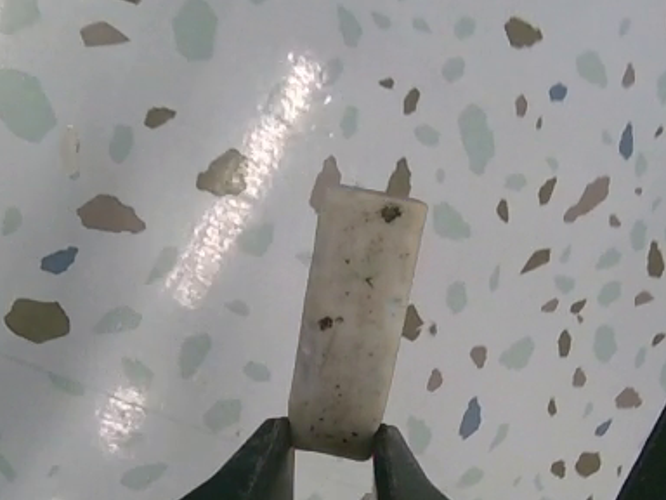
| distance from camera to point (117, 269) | 9.0 inches. |
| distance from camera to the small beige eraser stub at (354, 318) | 5.2 inches. |
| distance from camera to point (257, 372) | 10.0 inches. |
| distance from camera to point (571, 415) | 13.0 inches. |
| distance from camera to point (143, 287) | 9.2 inches. |
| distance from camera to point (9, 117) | 8.3 inches. |
